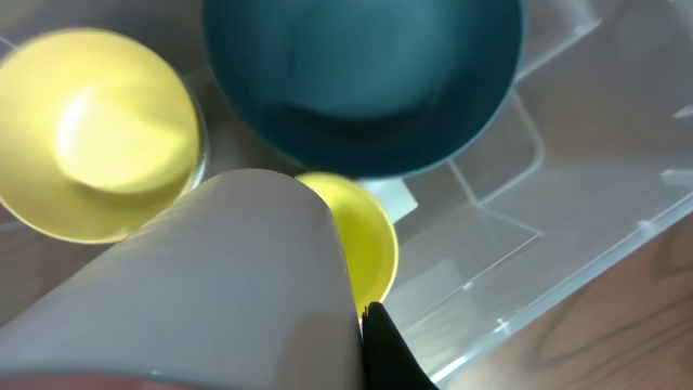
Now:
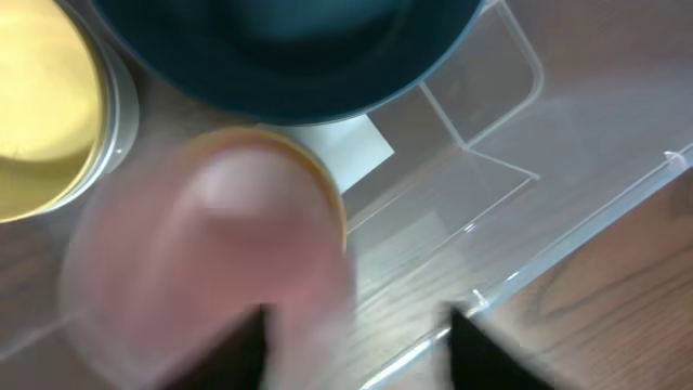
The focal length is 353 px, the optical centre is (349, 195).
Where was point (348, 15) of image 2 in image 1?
[392, 95]
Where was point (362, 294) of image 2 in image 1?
hidden
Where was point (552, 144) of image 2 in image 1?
[551, 208]
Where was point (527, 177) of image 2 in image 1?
[534, 234]
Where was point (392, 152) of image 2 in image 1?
[417, 205]
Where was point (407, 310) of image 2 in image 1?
[422, 348]
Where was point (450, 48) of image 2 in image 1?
[481, 132]
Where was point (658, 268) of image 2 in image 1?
[646, 323]
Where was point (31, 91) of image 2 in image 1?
[132, 135]
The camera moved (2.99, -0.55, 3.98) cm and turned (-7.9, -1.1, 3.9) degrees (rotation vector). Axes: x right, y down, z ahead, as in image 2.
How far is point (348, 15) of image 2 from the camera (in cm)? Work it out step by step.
In image 1: (392, 95)
Lens distortion: small
Without the rotation = (392, 95) rotated by (7.9, 1.1, -3.9) degrees = (392, 36)
Shift in x = 392 - 348 = 44 px
Pixels from centre = 392 - 349 = 43 px
Depth = (focal length * move right - pixels from centre * move ahead) / shift = (353 * 2.99 - 43 * 3.98) / 44 = (1055.47 - 171.14) / 44 = 884.33 / 44 = 20.1 cm
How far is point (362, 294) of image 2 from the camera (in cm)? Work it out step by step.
In image 1: hidden, so can't triangulate
Depth ≈ 25.8 cm
